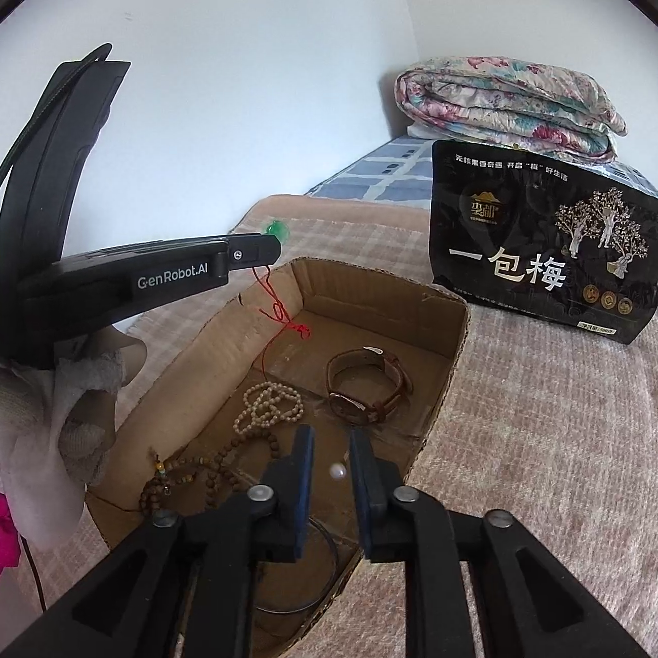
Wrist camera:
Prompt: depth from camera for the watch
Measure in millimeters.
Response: around 199 mm

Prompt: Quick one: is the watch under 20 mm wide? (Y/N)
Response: N

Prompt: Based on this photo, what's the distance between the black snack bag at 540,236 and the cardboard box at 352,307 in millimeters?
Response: around 179 mm

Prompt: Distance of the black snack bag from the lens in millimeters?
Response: around 201 mm

